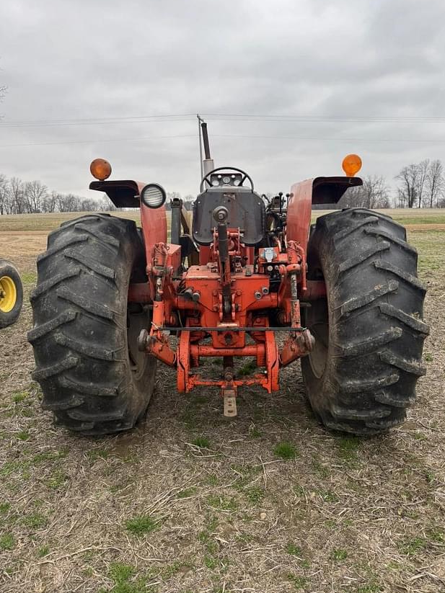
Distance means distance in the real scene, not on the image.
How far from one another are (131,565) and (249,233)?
2571 millimetres

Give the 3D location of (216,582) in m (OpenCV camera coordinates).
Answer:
(-0.03, 1.36, 2.04)

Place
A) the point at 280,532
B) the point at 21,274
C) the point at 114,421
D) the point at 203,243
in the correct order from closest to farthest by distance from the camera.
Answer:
the point at 280,532 → the point at 114,421 → the point at 203,243 → the point at 21,274

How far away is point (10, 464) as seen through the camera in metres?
2.99

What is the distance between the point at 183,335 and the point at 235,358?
1.92m

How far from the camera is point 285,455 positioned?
2978 mm

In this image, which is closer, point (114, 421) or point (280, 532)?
point (280, 532)

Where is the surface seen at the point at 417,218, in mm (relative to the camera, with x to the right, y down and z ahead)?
(17571, -7035, 38866)

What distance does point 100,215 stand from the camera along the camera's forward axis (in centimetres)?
327

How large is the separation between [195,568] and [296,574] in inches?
19.4

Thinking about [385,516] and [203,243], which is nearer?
[385,516]

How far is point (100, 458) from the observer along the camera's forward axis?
2.99m

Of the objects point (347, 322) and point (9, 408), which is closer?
point (347, 322)

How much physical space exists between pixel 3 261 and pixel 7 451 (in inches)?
170

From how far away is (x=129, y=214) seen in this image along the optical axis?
5917cm

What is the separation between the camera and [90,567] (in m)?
2.14

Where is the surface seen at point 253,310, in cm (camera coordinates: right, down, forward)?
(25, 11, 343)

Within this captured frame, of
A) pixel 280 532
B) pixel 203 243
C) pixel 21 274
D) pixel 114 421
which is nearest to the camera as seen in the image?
pixel 280 532

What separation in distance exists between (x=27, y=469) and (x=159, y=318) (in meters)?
1.38

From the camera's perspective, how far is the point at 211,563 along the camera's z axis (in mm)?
2138

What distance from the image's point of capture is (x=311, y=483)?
271 centimetres

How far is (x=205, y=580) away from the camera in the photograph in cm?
205

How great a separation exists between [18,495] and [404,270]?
2816 mm
